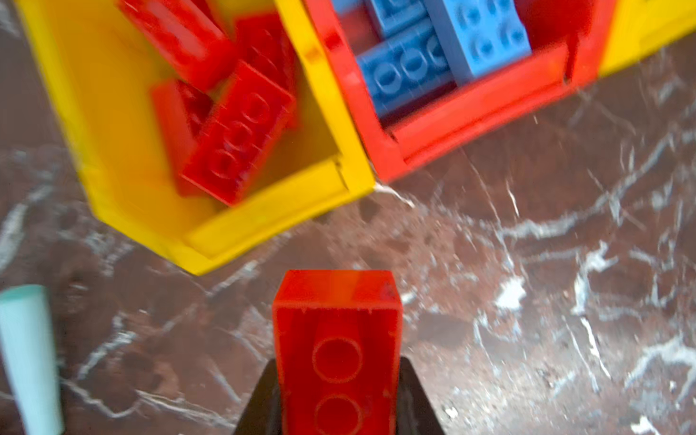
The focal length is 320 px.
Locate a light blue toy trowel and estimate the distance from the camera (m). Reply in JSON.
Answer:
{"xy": [27, 357], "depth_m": 0.213}

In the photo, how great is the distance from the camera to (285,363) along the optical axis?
79 millimetres

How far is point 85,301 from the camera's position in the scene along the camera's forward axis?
0.233 meters

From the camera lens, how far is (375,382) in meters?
0.079

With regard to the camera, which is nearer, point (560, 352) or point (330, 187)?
point (330, 187)

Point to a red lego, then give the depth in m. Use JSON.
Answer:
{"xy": [337, 306], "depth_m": 0.076}

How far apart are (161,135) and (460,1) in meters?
0.179

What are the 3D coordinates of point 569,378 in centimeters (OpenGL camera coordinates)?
(13.1, -8.9, -20.1)

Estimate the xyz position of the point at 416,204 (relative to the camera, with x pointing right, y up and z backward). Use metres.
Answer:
(0.043, 0.008, -0.204)

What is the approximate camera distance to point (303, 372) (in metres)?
0.079

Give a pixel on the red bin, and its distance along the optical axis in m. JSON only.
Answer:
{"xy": [479, 105], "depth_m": 0.159}

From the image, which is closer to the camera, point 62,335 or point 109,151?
point 109,151

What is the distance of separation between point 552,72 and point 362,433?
0.167 meters

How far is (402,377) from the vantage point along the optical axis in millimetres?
86

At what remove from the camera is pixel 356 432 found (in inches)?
3.17

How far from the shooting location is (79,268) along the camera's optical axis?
232 mm

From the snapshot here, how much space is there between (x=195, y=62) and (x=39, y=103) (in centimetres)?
15.8

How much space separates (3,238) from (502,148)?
36.3cm

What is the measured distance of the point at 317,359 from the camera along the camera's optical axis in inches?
3.00

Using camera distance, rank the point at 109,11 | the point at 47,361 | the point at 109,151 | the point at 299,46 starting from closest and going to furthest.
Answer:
the point at 299,46, the point at 109,151, the point at 109,11, the point at 47,361
